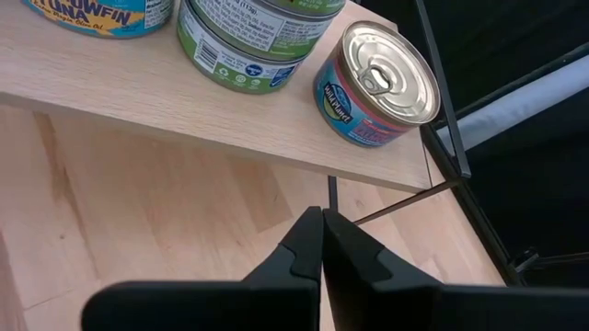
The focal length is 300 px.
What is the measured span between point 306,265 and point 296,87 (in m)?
0.172

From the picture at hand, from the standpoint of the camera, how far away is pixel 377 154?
228mm

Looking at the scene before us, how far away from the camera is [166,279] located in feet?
0.846

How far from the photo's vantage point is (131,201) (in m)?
0.270

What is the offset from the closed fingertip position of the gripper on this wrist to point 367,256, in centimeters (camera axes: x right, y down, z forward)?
(0.6, 0.2, -4.1)

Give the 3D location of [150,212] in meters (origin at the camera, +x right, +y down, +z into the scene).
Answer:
(-0.135, 0.041, 0.273)

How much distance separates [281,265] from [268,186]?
0.915 ft

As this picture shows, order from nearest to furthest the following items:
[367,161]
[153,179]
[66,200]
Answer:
[367,161] < [66,200] < [153,179]

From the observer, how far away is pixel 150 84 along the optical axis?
16.4 cm

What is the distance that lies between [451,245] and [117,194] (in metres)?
0.445

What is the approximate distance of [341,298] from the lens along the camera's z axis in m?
0.079

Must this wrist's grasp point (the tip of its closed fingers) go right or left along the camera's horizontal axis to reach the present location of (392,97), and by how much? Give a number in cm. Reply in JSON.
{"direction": "right", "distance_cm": 5.3}

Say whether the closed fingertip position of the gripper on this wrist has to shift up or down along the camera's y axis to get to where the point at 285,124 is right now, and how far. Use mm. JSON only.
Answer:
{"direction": "up", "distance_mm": 47}

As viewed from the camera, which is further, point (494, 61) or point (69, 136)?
point (494, 61)

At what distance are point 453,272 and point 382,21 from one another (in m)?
0.354

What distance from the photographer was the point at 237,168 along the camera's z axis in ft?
1.092

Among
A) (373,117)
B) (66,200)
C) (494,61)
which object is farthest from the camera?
(494,61)

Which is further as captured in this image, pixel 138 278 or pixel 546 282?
pixel 546 282

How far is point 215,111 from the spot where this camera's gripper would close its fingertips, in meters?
0.103

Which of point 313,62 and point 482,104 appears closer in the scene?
point 313,62

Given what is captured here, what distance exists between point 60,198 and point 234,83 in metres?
0.189

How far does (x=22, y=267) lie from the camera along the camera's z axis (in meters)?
0.219

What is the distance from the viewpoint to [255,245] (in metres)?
0.306

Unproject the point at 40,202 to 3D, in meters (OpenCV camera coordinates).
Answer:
(-0.208, 0.028, 0.239)

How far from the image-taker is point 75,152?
265 mm

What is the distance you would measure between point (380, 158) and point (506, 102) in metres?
1.166

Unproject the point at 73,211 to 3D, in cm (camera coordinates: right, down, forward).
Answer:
(-18.7, 3.6, 24.7)
